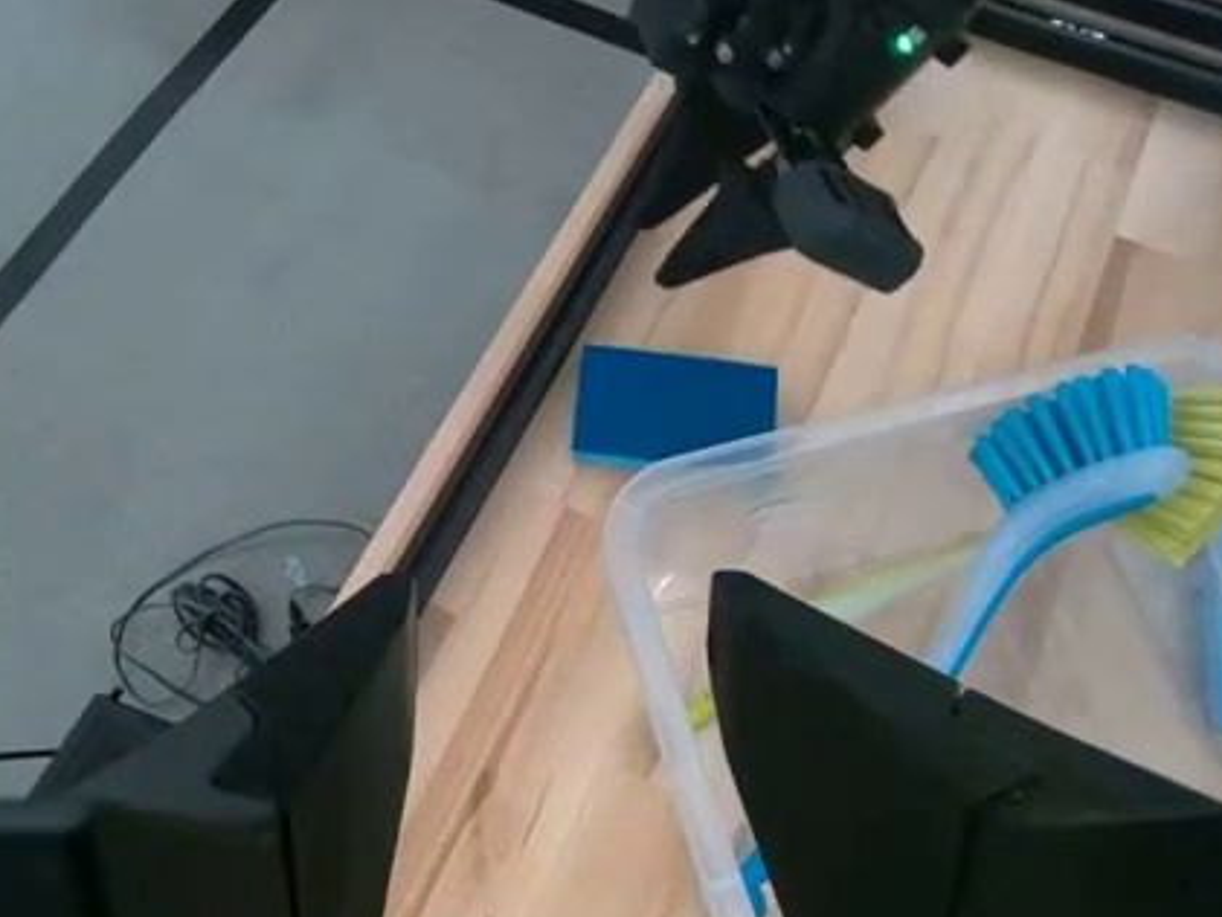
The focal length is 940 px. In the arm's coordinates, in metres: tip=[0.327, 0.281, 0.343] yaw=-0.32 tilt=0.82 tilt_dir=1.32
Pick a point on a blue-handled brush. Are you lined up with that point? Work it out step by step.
Blue-handled brush: pixel (1118, 451)
Going straight down, the gripper lands at: (564, 856)
Error right in the picture ≈ 0.192 m
Error up in the picture ≈ 0.115 m
Picture right, in the arm's axes = (cos(yaw), sin(yaw)) = (cos(-0.32), sin(-0.32)) = (0.949, -0.315)
Picture up, in the arm's axes = (-sin(yaw), cos(yaw)) = (0.315, 0.949)
Move = error right · picture right + error up · picture up = 0.192 · (0.949, -0.315) + 0.115 · (0.315, 0.949) = (0.218, 0.049) m
Target = tip + move = (0.327, 0.281) + (0.218, 0.049) = (0.545, 0.330) m
Length of the move = √(0.218² + 0.049²) = 0.223 m
Lined up (within 0.02 m)? 0.223 ≥ 0.02, so no
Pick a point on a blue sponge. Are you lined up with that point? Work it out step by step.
Blue sponge: pixel (666, 404)
Going straight down, the gripper lands at: (564, 856)
Error right in the picture ≈ 0.061 m
Error up in the picture ≈ 0.218 m
Picture right, in the arm's axes = (cos(yaw), sin(yaw)) = (cos(-0.32), sin(-0.32)) = (0.949, -0.315)
Picture up, in the arm's axes = (-sin(yaw), cos(yaw)) = (0.315, 0.949)
Move = error right · picture right + error up · picture up = 0.061 · (0.949, -0.315) + 0.218 · (0.315, 0.949) = (0.127, 0.188) m
Target = tip + move = (0.327, 0.281) + (0.127, 0.188) = (0.454, 0.469) m
Length of the move = √(0.127² + 0.188²) = 0.227 m
Lined up (within 0.02 m)? 0.227 ≥ 0.02, so no
